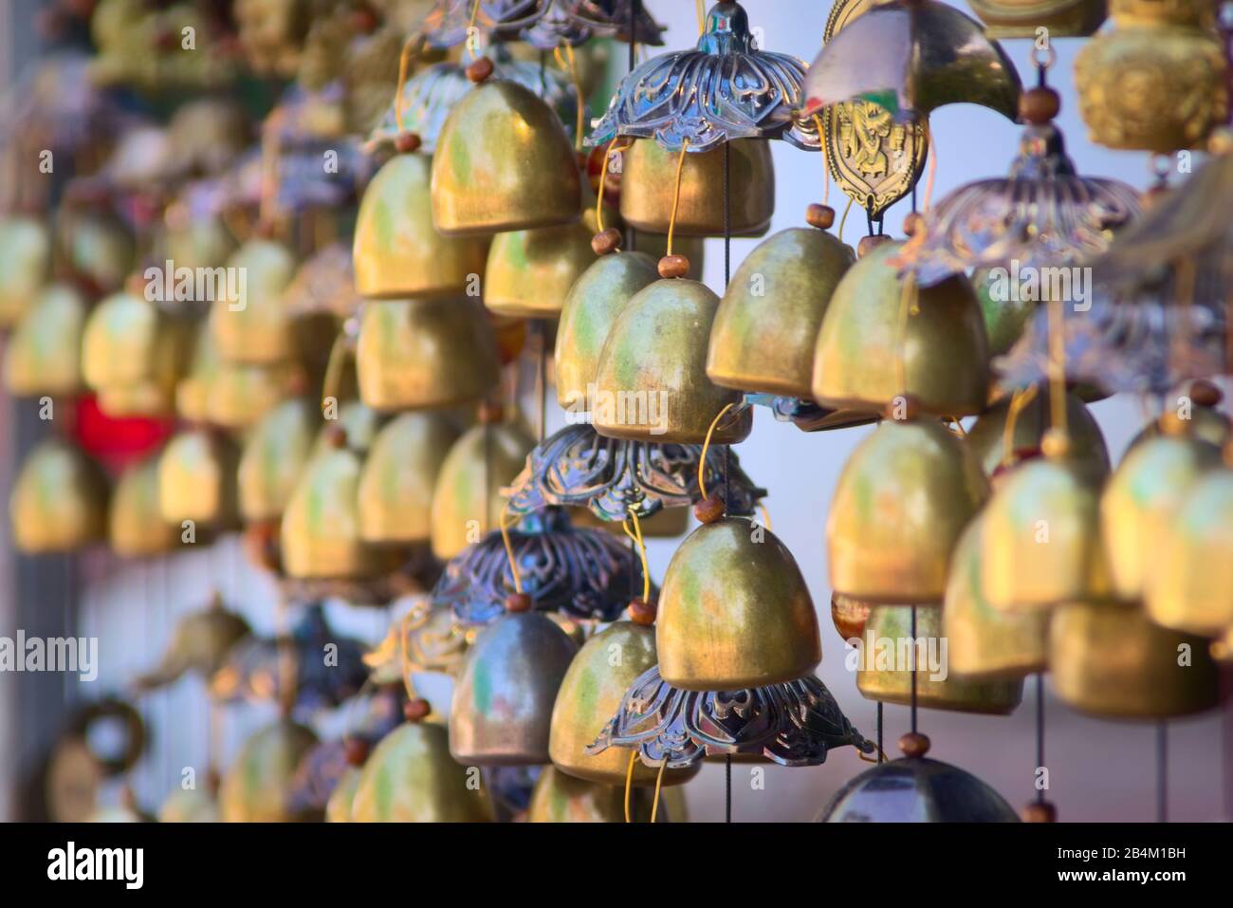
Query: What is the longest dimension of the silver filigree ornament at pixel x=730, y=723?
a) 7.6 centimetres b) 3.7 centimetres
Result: a)
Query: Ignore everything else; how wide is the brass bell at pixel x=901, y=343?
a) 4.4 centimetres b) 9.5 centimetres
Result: a)
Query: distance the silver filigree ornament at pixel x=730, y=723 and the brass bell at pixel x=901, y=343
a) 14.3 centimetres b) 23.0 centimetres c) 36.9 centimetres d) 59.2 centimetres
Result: a)
